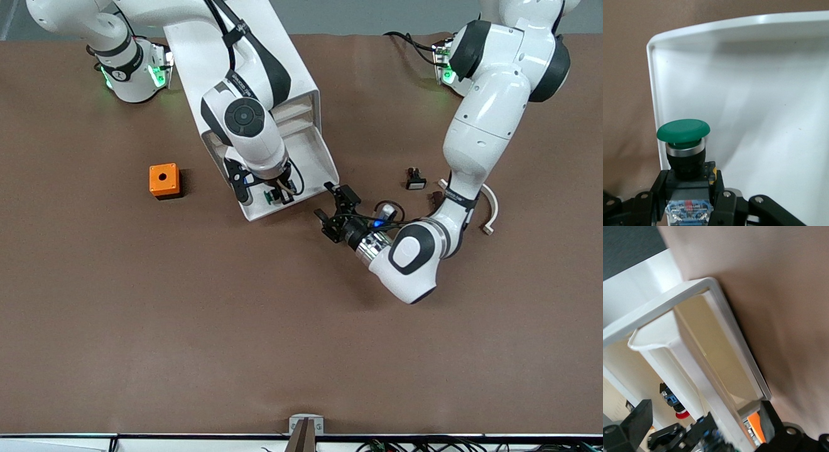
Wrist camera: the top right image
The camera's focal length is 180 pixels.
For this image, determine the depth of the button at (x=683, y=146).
About 12.6 cm from the camera.
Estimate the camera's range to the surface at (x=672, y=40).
It's 13.4 cm away.
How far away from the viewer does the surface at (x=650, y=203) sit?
10.4 cm from the camera.
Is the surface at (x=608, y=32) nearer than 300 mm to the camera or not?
Yes.
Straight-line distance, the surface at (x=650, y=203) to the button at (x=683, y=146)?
It comes to 4.1 cm.
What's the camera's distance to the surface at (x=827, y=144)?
I'd estimate 20.7 cm.
